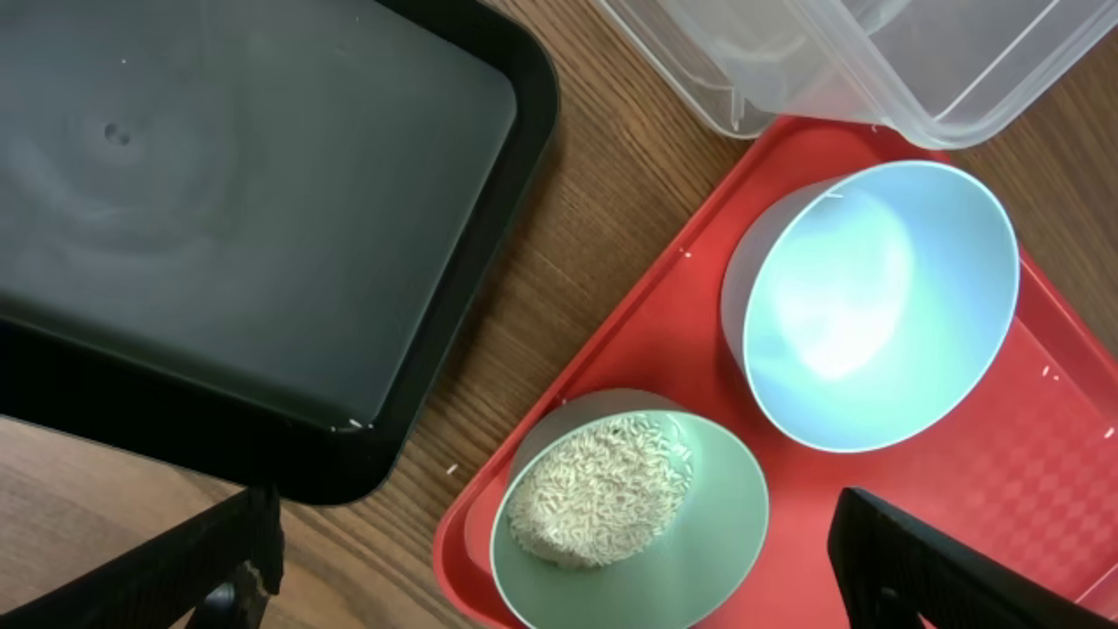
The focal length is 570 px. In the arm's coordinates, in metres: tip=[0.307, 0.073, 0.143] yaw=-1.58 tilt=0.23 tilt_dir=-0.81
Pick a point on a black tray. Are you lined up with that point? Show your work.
Black tray: at (269, 156)
Going straight down, the gripper lands at: (497, 291)
Error right in the image ≈ -0.084 m
Error up in the image ≈ 0.055 m
Image right, in the arm's axes = (cos(yaw), sin(yaw)) = (cos(-1.58), sin(-1.58)) = (-0.009, -1.000)
Image up, in the arm's axes = (-sin(yaw), cos(yaw)) = (1.000, -0.009)
Move = error right * image right + error up * image up = -0.084 * (-0.009, -1.000) + 0.055 * (1.000, -0.009) = (0.056, 0.084) m
Goal = tip + move = (0.307, 0.073) + (0.056, 0.084) = (0.363, 0.157) m
Length of the move = sqrt(0.056^2 + 0.084^2) = 0.101 m
Lined up (within 0.02 m)? 0.101 >= 0.02, so no
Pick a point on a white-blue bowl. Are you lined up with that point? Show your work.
White-blue bowl: at (876, 269)
Going straight down, the gripper lands at: (497, 291)
Error right in the image ≈ 0.176 m
Error up in the image ≈ 0.007 m
Image right, in the arm's axes = (cos(yaw), sin(yaw)) = (cos(-1.58), sin(-1.58)) = (-0.009, -1.000)
Image up, in the arm's axes = (-sin(yaw), cos(yaw)) = (1.000, -0.009)
Move = error right * image right + error up * image up = 0.176 * (-0.009, -1.000) + 0.007 * (1.000, -0.009) = (0.005, -0.176) m
Goal = tip + move = (0.307, 0.073) + (0.005, -0.176) = (0.312, -0.103) m
Length of the move = sqrt(0.005^2 + (-0.176)^2) = 0.176 m
Lined up (within 0.02 m)? 0.176 >= 0.02, so no
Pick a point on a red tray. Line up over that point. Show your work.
Red tray: at (1003, 474)
Going straight down, the gripper lands at: (497, 291)
Error right in the image ≈ 0.286 m
Error up in the image ≈ -0.116 m
Image right, in the arm's axes = (cos(yaw), sin(yaw)) = (cos(-1.58), sin(-1.58)) = (-0.009, -1.000)
Image up, in the arm's axes = (-sin(yaw), cos(yaw)) = (1.000, -0.009)
Move = error right * image right + error up * image up = 0.286 * (-0.009, -1.000) + (-0.116) * (1.000, -0.009) = (-0.119, -0.285) m
Goal = tip + move = (0.307, 0.073) + (-0.119, -0.285) = (0.188, -0.212) m
Length of the move = sqrt((-0.119)^2 + (-0.285)^2) = 0.309 m
Lined up before moving (within 0.02 m)? 0.309 >= 0.02, so no
